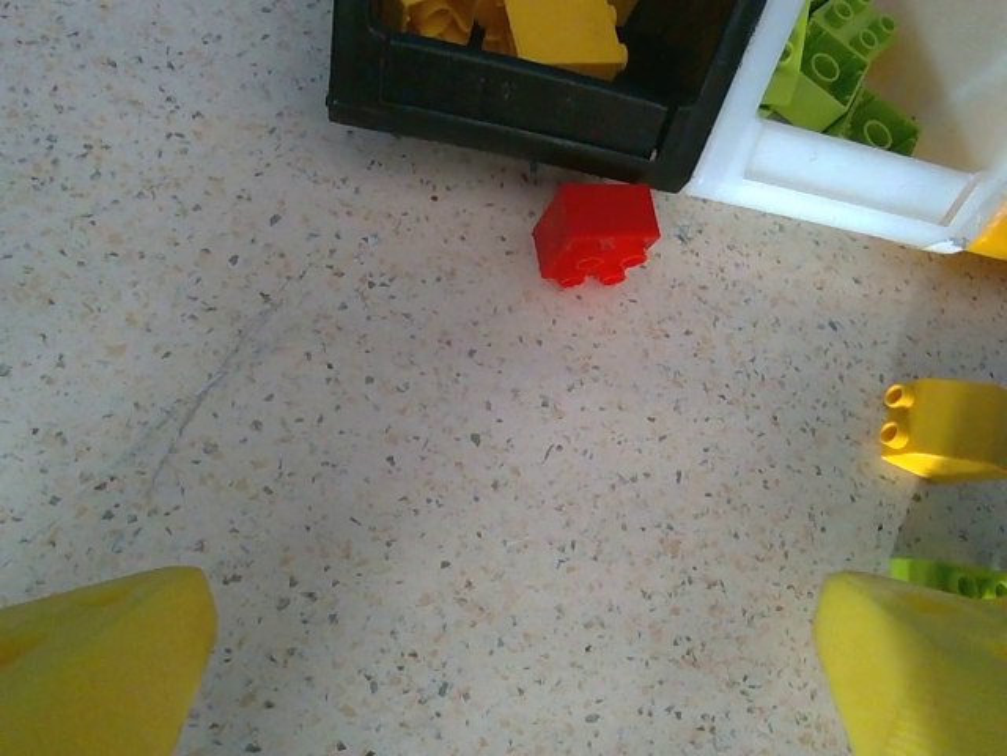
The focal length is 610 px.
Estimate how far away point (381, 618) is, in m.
0.179
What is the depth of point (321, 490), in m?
0.183
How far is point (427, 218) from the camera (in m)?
0.213
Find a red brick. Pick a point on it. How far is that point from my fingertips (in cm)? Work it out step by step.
Where the fingertips would meet: at (511, 602), depth ≈ 9.3 cm
Red brick: at (598, 233), depth ≈ 19.3 cm
Forward = object depth - fingertip depth = 19.3 - 9.3 = 10.0 cm
Right of the fingertips ≈ 2.9 cm
Down from the fingertips ≈ -7.9 cm
Distance = √(forward² + right² + down²) = √(10.0² + 2.9² + (-7.9)²) = 13.1 cm
